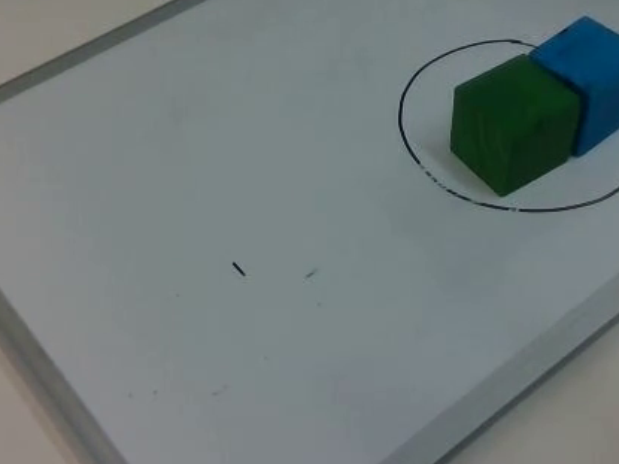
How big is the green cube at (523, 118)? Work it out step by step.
Real size ≈ 7.4 cm
Endpoints: (456, 155), (573, 91)
Size in the image = √((573 − 456)² + (155 − 91)²) = 133 px
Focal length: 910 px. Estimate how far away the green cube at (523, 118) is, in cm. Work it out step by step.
Distance = focal length × real size ÷ size in the image = 910 × 7.4 ÷ 133 = 50.6 cm
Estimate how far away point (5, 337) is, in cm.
48.5
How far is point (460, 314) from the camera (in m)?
0.473
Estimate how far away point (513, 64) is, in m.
0.520
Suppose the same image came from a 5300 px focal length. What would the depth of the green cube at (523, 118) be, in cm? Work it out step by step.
Distance = focal length × real size ÷ size in the image = 5300 × 7.4 ÷ 133 = 294.9 cm
